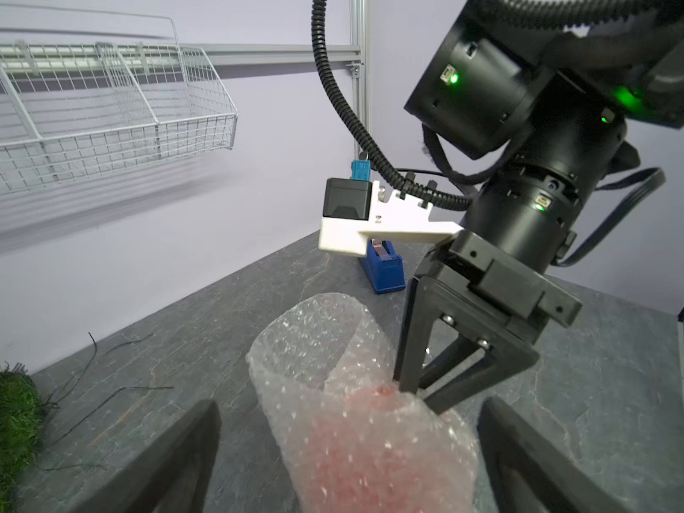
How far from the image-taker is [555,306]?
0.137m

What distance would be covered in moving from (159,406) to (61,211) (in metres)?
0.324

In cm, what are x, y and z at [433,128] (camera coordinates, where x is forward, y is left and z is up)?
(17.4, -5.6, 7.2)

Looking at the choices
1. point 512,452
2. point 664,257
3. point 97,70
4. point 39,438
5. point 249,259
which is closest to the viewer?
point 512,452

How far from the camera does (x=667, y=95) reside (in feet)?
0.414

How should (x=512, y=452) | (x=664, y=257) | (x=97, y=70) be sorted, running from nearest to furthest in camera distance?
(x=512, y=452) → (x=97, y=70) → (x=664, y=257)

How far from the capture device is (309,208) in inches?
32.08

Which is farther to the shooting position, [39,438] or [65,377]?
[65,377]

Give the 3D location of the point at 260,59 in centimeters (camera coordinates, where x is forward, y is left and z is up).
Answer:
(56.7, 16.2, 36.8)

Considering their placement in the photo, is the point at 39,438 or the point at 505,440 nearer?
the point at 505,440

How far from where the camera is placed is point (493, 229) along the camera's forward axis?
0.535ft

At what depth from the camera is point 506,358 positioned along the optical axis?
0.481 feet

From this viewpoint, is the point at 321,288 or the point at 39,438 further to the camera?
the point at 321,288

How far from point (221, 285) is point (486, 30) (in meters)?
0.586

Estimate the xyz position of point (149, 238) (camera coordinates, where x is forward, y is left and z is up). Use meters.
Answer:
(0.542, 0.363, 0.032)

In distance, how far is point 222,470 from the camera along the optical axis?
0.316 m

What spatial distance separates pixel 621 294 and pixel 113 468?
0.818 metres

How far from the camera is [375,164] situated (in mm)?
190

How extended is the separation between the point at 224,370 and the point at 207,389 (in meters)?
0.031

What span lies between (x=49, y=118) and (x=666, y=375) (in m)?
0.904

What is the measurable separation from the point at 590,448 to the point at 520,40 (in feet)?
1.275

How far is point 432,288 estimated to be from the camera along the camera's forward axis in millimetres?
152

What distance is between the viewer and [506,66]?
0.151 meters
